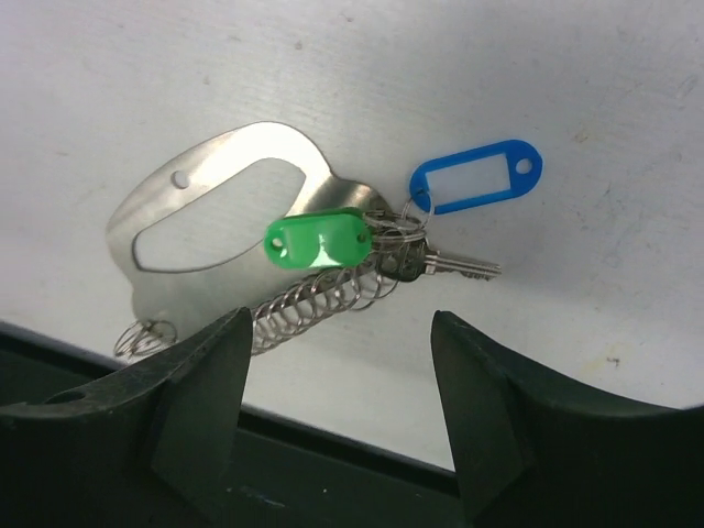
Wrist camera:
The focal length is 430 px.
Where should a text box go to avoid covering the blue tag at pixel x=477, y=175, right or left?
Left.

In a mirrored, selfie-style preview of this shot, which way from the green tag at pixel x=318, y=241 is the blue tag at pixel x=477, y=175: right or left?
Left.

